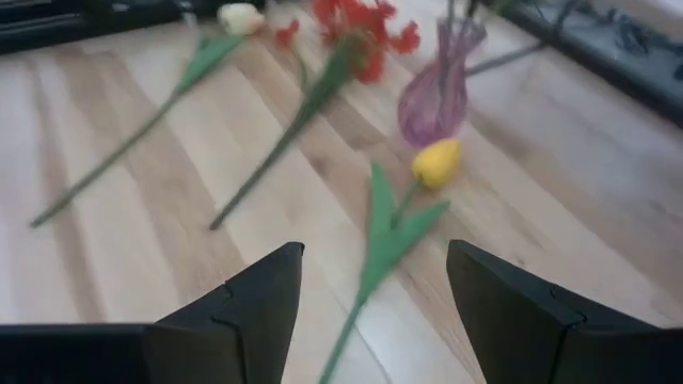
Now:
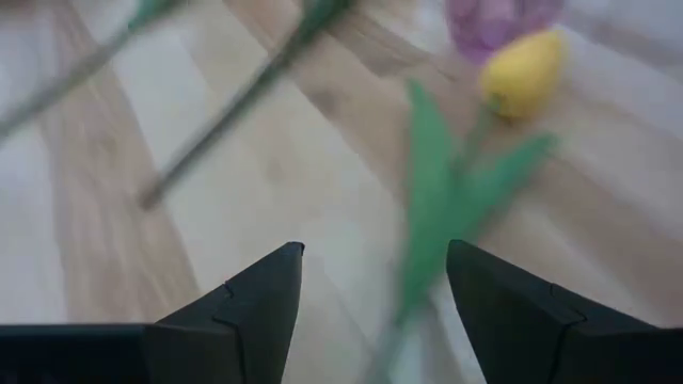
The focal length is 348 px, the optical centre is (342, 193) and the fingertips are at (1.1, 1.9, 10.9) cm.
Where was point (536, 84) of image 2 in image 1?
[441, 172]
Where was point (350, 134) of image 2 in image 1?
[335, 190]
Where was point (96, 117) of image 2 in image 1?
[166, 163]
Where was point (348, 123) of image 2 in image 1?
[334, 182]
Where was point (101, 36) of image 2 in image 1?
[157, 100]
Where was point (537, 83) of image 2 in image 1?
[441, 171]
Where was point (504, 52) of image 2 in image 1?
[425, 150]
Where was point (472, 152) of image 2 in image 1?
[405, 208]
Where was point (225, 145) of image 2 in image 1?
[258, 192]
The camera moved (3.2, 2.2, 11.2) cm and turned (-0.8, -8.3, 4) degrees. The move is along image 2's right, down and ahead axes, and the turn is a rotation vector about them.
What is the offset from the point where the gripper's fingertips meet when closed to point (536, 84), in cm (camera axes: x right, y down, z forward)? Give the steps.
Same point in image 1: (441, 172)
Lens distortion: small
With the camera's turn undone = (441, 172) rotated by (0.8, 8.3, -4) degrees = (496, 157)
Shift in y = 157 - 84 = 73 px
Pixels from centre = 157 - 193 = -36 px
Depth = (focal length × move down - pixels from centre × move ahead) / shift = (348 × 2.2 - (-36) × 11.2) / 73 = (765.6 - (-403.2)) / 73 = 1168.8 / 73 = 16.0 cm
Right of the camera = (x - centre x) × depth / focal length = (536 - 342) × 16.0 / 348 = 8.9 cm
Down from the camera = (y - centre y) × depth / focal length = (84 - 193) × 16.0 / 348 = -5.0 cm
Offset = (right, down, depth) - fingertips = (8.9, -5.0, 16.0) - (1.1, 1.9, 10.9) = (7.8, -6.9, 5.1) cm
If I closed now, would that point be between the fingertips? no
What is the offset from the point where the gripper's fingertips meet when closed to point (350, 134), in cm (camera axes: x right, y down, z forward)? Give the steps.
Same point in image 1: (335, 190)
Lens distortion: small
With the camera's turn undone = (335, 190) rotated by (0.8, 8.3, -4) degrees = (385, 184)
Shift in y = 184 - 134 = 50 px
Pixels from centre = 184 - 193 = -9 px
Depth = (focal length × move down - pixels from centre × move ahead) / shift = (348 × 2.2 - (-9) × 11.2) / 50 = (765.6 - (-100.8)) / 50 = 866.4 / 50 = 17.3 cm
Right of the camera = (x - centre x) × depth / focal length = (350 - 342) × 17.3 / 348 = 0.4 cm
Down from the camera = (y - centre y) × depth / focal length = (134 - 193) × 17.3 / 348 = -2.9 cm
Offset = (right, down, depth) - fingertips = (0.4, -2.9, 17.3) - (1.1, 1.9, 10.9) = (-0.7, -4.8, 6.4) cm
If I closed now, would that point be between the fingertips? no
